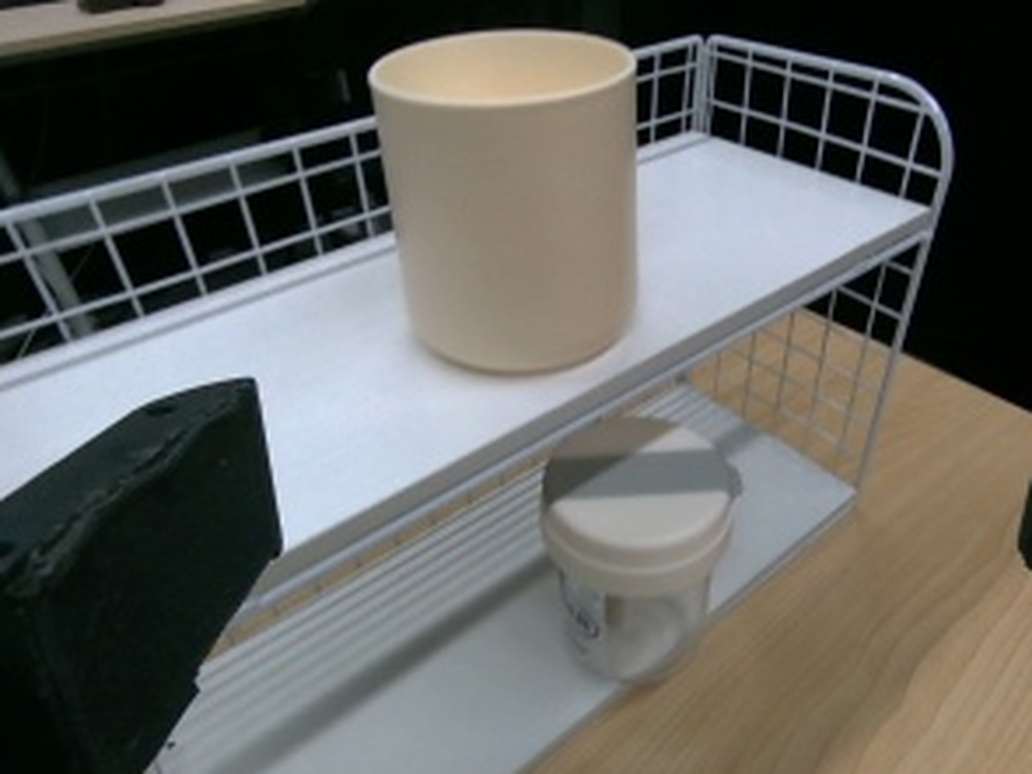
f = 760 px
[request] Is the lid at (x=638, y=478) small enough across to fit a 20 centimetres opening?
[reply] yes
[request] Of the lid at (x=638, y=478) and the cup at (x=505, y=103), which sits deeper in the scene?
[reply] the lid
